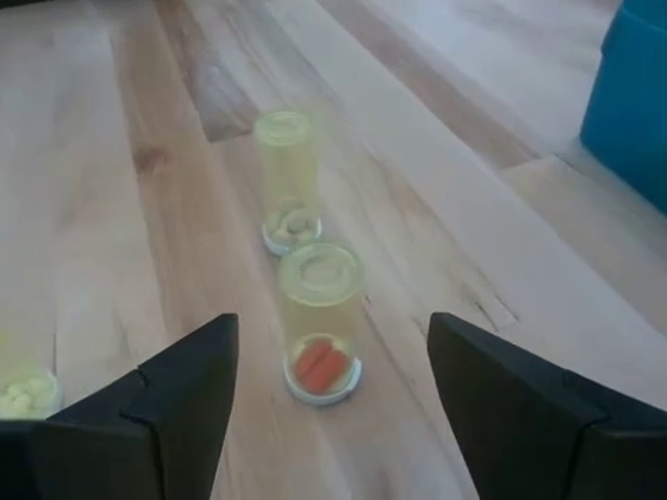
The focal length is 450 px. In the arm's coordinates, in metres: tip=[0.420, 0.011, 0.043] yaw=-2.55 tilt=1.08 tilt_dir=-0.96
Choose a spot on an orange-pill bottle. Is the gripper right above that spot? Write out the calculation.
Orange-pill bottle: pixel (320, 322)
Going straight down, the gripper lands at: (329, 422)
Error right in the image ≈ -0.003 m
Error up in the image ≈ 0.010 m
Image right, in the arm's axes = (cos(yaw), sin(yaw)) = (cos(-2.55), sin(-2.55)) = (-0.830, -0.558)
Image up, in the arm's axes = (-sin(yaw), cos(yaw)) = (0.558, -0.830)
Move = error right × image right + error up × image up = -0.003 × (-0.830, -0.558) + 0.010 × (0.558, -0.830) = (0.008, -0.007) m
Target = tip + move = (0.420, 0.011) + (0.008, -0.007) = (0.428, 0.004) m
Length of the move = √(0.008² + (-0.007)²) = 0.011 m
Lined up (within 0.02 m)? 0.011 < 0.02, so yes
